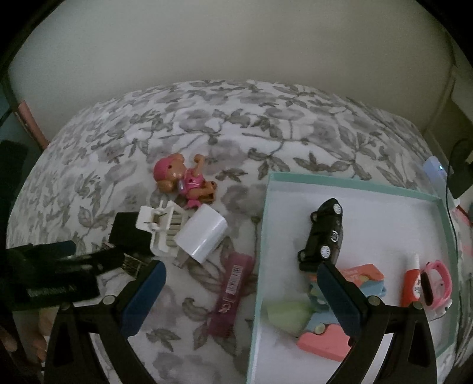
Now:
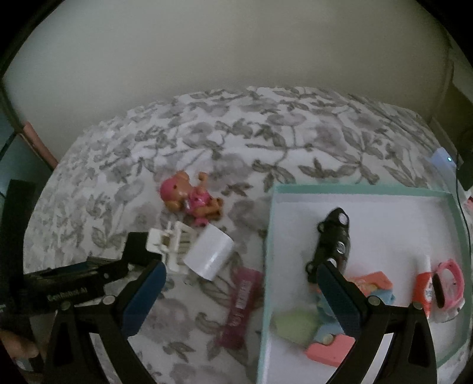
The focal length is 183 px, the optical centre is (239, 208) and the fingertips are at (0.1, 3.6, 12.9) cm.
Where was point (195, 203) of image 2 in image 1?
[189, 185]
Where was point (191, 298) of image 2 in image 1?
[178, 282]
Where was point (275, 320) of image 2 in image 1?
[266, 307]
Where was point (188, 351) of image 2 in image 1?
[173, 340]
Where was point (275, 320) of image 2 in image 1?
[267, 307]
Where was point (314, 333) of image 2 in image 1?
[305, 322]
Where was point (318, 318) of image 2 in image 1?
[310, 306]
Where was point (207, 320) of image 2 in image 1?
[195, 306]
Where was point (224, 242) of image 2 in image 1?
[218, 222]
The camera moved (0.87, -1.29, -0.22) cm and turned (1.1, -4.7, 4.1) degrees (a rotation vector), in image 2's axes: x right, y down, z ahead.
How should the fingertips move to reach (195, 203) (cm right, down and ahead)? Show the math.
In image 1: (189, 185)
Lens distortion: too large to triangulate
Estimated depth ≈ 19.2 cm
Right of the camera = (x − centre x) × depth ÷ focal length = (195 − 239) × 19.2 ÷ 183 = -4.6 cm
Down from the camera = (y − centre y) × depth ÷ focal length = (203 − 208) × 19.2 ÷ 183 = -0.5 cm
Offset = (right, down, depth) − fingertips = (-4.6, -0.5, 19.2) − (0.1, 3.6, 12.9) = (-4.7, -4.1, 6.3) cm
Is that point where the fingertips would close? no
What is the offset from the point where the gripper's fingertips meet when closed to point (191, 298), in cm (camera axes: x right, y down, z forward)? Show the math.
In image 1: (178, 282)
Lens distortion: too large to triangulate
Estimated depth ≈ 16.4 cm
Right of the camera ≈ -4.9 cm
Down from the camera ≈ 9.1 cm
Offset = (right, down, depth) − fingertips = (-4.9, 9.1, 16.4) − (0.1, 3.6, 12.9) = (-5.0, 5.5, 3.5) cm
Is that point where the fingertips would close? no
